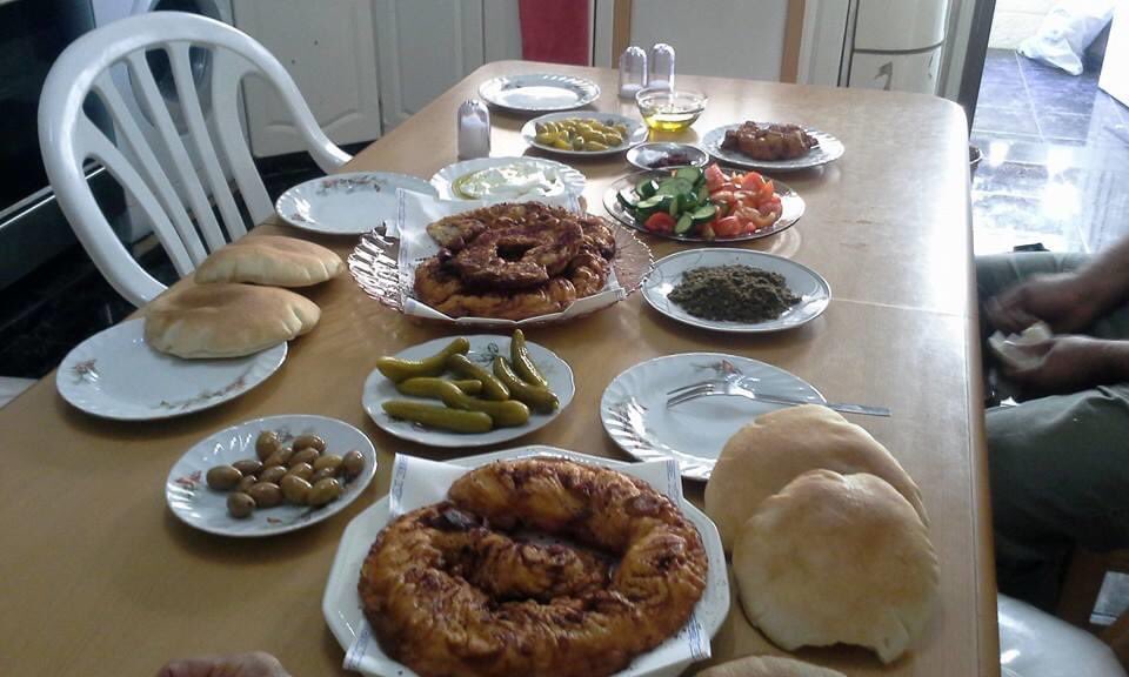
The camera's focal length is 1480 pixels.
(1) Say the depth of the round pita loaf seen at (793,458). (in metres) Answer in JSON.
Solution: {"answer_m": 1.11}
(2) What distance separates the small dish of olives seen at (271,476) from the camera (metres)? Answer in JSON.
Solution: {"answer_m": 1.13}
(3) Which has the larger depth value, the plate of pickles seen at (467,390) or the spot at pixel (593,490)? Answer in JSON.
Solution: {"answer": "plate of pickles seen at (467,390)"}
(4) The white napkin seen at (427,247) and the fork: which is further from the camera? Answer in JSON.
Solution: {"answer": "white napkin"}
(5) If I'm looking through this camera, how far away is the white ceramic plate seen at (152,377) (metres)? Answer in JSON.
Solution: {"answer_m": 1.28}
(6) From this vantage point, how far off is the spot at pixel (569,324) (metres)? Answer in JSON.
Solution: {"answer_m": 1.41}
(7) what depth is the spot at pixel (58,528) at
(in metres) Answer in JSON.
Solution: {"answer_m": 1.12}
